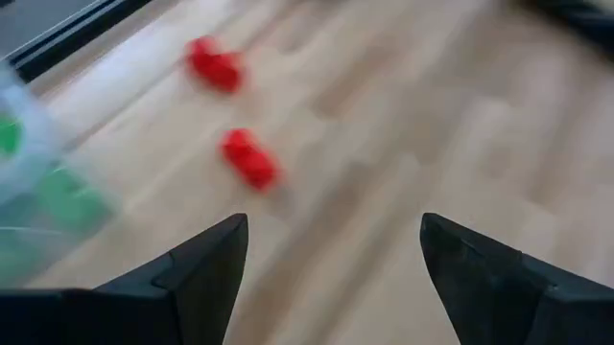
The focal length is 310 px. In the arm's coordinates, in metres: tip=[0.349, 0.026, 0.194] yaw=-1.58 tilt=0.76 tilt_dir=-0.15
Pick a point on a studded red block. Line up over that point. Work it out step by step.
Studded red block: at (214, 65)
Spot straight below the gripper: (292, 279)
Error right in the image ≈ -0.091 m
Error up in the image ≈ 0.214 m
Image right, in the arm's axes = (cos(yaw), sin(yaw)) = (cos(-1.58), sin(-1.58)) = (-0.009, -1.000)
Image up, in the arm's axes = (-sin(yaw), cos(yaw)) = (1.000, -0.009)
Move = error right · image right + error up · image up = -0.091 · (-0.009, -1.000) + 0.214 · (1.000, -0.009) = (0.215, 0.089) m
Target = tip + move = (0.349, 0.026) + (0.215, 0.089) = (0.564, 0.115) m
Distance to move = √(0.215² + 0.089²) = 0.233 m
Lined up to begin with (within 0.02 m)? 0.233 ≥ 0.02, so no
